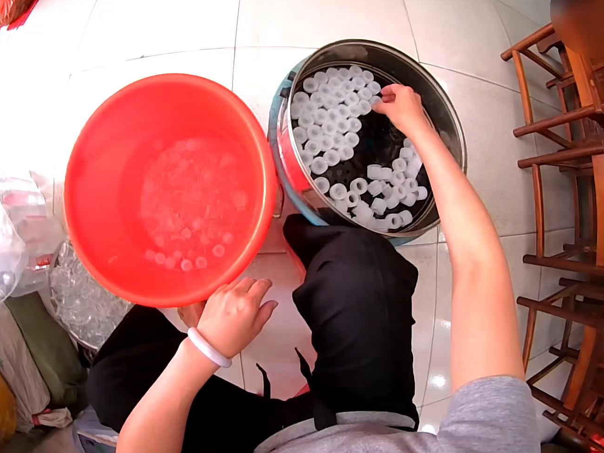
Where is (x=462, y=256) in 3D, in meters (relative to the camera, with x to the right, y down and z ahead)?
(0.184, 0.036, 0.292)

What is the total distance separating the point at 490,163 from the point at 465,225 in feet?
2.377

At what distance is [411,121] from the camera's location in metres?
0.373

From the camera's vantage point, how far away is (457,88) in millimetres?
787

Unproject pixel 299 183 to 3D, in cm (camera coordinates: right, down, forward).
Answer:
(-0.3, -5.9, 39.6)

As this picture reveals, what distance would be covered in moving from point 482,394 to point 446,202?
0.230 metres

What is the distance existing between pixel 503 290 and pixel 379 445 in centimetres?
19.2

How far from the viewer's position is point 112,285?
0.370 metres

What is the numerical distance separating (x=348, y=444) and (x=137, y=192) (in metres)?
0.608

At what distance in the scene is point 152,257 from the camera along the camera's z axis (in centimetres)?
52.3

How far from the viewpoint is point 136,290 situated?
0.414 metres

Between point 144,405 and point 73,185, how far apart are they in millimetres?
352

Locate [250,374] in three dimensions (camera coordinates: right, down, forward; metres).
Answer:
(-0.144, 0.418, 0.728)

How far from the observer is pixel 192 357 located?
0.270m

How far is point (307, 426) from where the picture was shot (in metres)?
0.329

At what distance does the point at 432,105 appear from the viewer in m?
0.470

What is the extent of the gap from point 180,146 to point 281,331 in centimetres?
51.2

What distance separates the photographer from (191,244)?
606 millimetres
